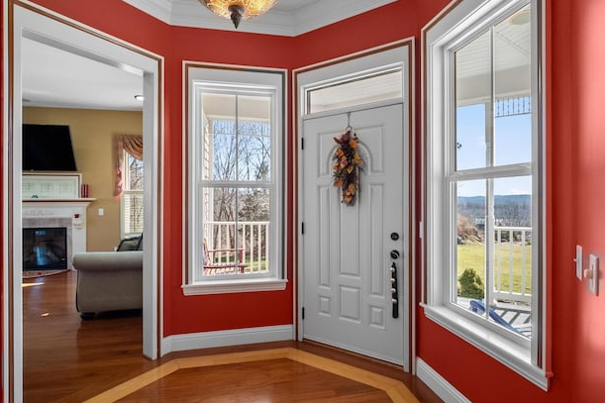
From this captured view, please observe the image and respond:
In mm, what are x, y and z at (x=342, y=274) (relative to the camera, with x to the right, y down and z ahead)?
(352, 651, 3438)

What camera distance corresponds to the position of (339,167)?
3.32 metres

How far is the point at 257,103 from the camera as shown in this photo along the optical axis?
3762 millimetres

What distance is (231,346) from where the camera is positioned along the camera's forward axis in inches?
140

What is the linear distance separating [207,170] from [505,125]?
2540 mm

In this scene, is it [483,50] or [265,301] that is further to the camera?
[265,301]

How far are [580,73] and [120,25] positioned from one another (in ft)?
9.93

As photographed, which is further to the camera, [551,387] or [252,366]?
[252,366]

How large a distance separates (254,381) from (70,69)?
4.90 metres

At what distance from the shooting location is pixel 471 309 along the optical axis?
245 cm

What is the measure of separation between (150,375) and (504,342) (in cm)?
249

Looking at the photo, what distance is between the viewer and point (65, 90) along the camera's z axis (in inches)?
247

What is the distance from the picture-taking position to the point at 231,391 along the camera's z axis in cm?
272

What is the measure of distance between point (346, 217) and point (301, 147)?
788 mm

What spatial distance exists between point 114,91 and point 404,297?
5674 millimetres

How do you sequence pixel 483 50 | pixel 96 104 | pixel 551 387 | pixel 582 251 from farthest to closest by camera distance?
1. pixel 96 104
2. pixel 483 50
3. pixel 551 387
4. pixel 582 251

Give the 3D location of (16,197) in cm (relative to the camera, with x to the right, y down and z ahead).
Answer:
(-170, -2, 228)

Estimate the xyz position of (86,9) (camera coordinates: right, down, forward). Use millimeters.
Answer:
(-1530, -1361, 2732)

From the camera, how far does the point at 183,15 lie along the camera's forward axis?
3421mm

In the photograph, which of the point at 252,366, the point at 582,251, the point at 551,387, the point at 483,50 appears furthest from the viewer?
the point at 252,366

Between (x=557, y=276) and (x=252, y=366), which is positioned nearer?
(x=557, y=276)

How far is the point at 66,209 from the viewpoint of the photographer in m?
7.23

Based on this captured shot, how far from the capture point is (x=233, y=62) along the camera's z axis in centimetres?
357
